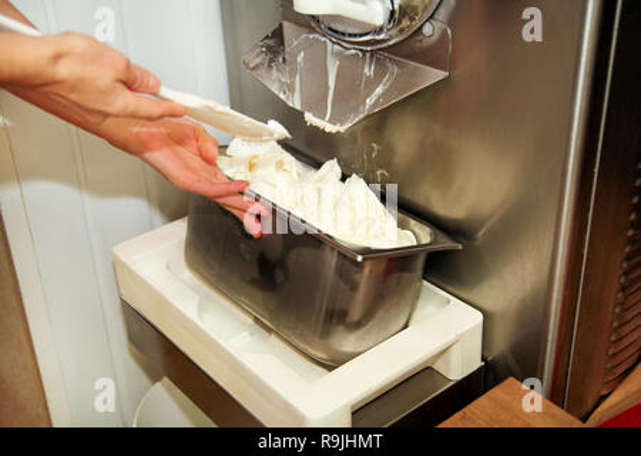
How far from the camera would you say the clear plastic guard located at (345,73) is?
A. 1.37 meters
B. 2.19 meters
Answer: A
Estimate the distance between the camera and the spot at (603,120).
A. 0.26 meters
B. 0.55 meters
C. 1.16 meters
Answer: C
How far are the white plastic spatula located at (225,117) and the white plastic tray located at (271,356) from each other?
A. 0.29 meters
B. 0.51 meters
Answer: A
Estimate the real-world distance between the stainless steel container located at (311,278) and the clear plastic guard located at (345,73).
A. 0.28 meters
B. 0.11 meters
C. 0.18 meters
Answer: A
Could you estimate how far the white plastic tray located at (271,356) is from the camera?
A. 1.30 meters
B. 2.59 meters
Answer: A
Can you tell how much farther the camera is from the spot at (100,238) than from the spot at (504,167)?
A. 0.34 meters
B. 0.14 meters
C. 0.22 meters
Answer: A
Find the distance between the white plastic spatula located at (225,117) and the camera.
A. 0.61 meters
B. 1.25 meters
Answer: B
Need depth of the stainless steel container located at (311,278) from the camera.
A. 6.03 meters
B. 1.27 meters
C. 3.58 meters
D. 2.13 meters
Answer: B
